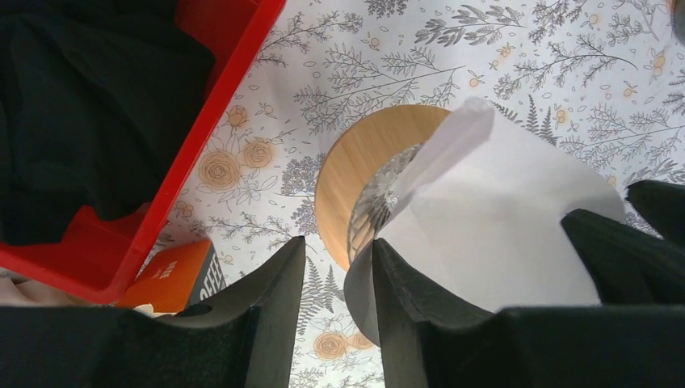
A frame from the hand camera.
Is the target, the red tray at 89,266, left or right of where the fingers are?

Left.

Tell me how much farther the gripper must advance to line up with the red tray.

About 59 mm.

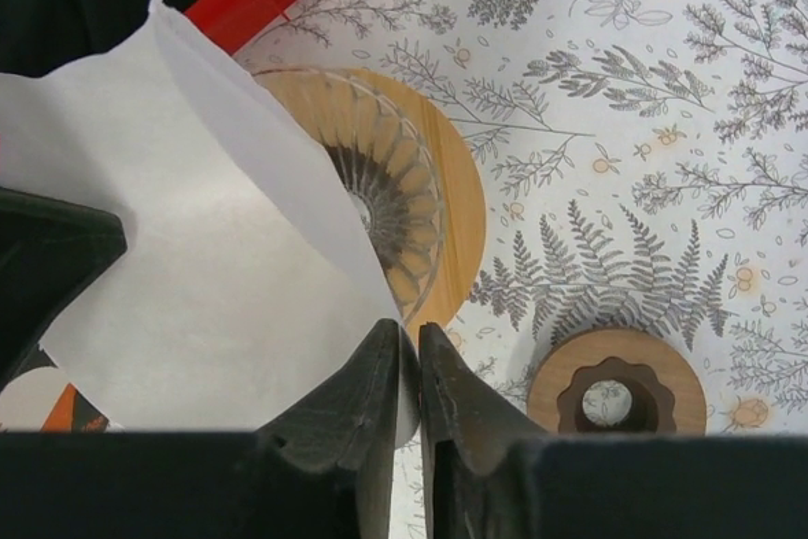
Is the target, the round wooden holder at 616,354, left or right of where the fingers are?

Right.

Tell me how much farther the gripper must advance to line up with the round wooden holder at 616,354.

About 92 mm.

